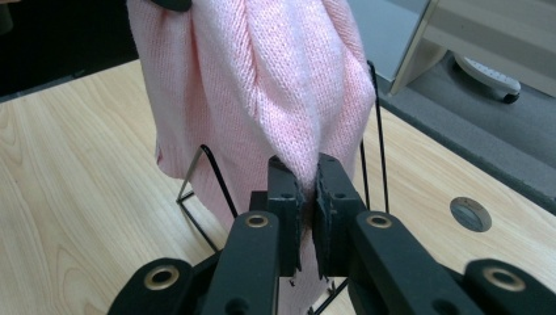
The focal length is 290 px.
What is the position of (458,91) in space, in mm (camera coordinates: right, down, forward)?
(994, -363, 1555)

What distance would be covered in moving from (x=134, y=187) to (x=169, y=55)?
0.258 m

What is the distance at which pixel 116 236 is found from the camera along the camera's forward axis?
30.1 centimetres

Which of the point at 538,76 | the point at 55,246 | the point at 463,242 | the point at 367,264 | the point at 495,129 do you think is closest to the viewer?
the point at 367,264

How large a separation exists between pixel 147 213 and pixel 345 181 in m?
0.294

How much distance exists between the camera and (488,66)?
44.68 inches

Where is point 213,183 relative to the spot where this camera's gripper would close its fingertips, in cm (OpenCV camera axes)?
(-5.1, 1.0, 7.6)

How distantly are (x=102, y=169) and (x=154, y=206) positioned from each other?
0.299 feet

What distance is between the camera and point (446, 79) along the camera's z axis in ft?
5.327

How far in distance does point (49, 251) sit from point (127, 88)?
0.272 m

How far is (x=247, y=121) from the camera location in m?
0.112

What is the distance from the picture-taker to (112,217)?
316 millimetres

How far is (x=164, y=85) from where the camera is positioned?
15.0 centimetres

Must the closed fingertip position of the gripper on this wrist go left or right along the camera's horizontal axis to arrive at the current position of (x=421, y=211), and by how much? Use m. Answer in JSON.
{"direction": "right", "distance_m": 0.170}

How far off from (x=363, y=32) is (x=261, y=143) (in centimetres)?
152.5

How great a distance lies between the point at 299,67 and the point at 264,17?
0.019 metres

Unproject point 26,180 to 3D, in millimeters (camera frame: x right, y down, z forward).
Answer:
(-299, 28, 338)

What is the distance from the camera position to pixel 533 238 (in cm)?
34.1

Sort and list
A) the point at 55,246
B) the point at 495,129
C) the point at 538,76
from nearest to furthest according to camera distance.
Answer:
the point at 55,246
the point at 538,76
the point at 495,129

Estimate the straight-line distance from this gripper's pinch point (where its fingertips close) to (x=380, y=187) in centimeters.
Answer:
29.1

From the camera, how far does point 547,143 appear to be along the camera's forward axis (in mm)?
1328

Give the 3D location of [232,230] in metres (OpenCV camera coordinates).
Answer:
(-0.010, 0.017, 0.066)

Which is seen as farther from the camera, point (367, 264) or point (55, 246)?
point (55, 246)

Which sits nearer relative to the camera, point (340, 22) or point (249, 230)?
point (249, 230)

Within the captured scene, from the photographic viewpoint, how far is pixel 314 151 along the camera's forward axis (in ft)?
0.311

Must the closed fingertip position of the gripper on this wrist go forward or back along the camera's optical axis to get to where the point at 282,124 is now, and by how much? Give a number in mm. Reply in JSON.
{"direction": "back", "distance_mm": 20}
